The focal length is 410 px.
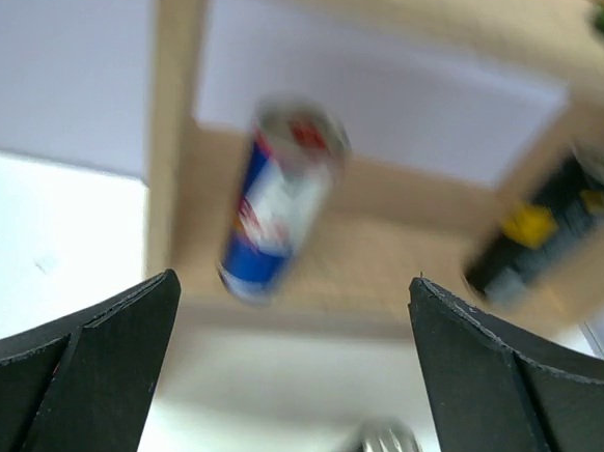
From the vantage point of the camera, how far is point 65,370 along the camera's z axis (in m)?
0.08

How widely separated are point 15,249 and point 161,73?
43.4 centimetres

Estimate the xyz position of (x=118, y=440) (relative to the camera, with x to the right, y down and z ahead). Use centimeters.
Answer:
(-4.8, 5.6, 10.5)

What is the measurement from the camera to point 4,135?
0.57 meters

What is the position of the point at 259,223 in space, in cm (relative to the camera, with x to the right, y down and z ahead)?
(-2.5, -0.1, 24.3)

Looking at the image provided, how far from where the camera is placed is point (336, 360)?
518 millimetres

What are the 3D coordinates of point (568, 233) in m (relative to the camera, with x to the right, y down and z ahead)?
(0.199, 0.006, 0.297)

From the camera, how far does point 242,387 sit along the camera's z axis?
1.506 ft

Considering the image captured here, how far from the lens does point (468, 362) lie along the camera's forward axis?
0.303ft

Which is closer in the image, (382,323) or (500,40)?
(500,40)

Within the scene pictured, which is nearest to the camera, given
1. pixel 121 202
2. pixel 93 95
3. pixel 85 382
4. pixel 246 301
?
pixel 85 382

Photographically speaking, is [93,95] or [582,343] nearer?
[93,95]

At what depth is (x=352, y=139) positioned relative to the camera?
588 millimetres

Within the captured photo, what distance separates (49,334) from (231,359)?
41.3 cm

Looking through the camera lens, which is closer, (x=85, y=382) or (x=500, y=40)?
(x=85, y=382)

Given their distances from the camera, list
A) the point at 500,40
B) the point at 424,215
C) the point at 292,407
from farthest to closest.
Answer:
the point at 292,407 → the point at 424,215 → the point at 500,40

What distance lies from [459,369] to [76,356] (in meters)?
0.09

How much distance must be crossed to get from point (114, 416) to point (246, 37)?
0.46 meters

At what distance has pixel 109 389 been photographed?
3.92 inches

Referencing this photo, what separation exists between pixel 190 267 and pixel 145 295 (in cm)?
17.3

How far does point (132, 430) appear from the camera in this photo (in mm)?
112

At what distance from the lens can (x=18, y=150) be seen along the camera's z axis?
591 mm

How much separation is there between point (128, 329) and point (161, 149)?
115 millimetres
